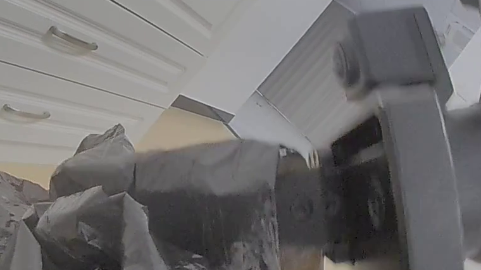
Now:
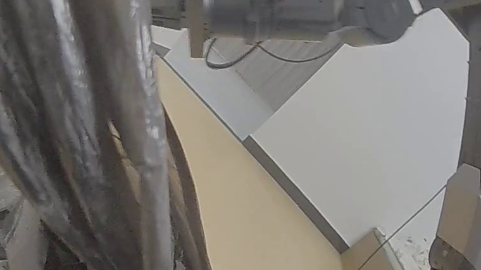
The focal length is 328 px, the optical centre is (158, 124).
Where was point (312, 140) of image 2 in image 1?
hidden
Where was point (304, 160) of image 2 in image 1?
hidden
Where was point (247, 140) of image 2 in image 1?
hidden
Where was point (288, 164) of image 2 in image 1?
hidden
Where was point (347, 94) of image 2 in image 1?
hidden
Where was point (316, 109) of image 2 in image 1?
hidden
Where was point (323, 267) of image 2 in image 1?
out of view
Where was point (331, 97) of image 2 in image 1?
hidden
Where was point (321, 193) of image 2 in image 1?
out of view
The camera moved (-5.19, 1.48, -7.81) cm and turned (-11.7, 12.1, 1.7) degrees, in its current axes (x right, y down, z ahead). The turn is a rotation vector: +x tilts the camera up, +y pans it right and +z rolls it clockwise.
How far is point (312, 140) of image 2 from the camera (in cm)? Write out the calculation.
In image 1: hidden, so can't triangulate
Depth ≈ 215.1 cm
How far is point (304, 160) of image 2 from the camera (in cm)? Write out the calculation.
In image 1: hidden, so can't triangulate
Depth ≈ 217.9 cm
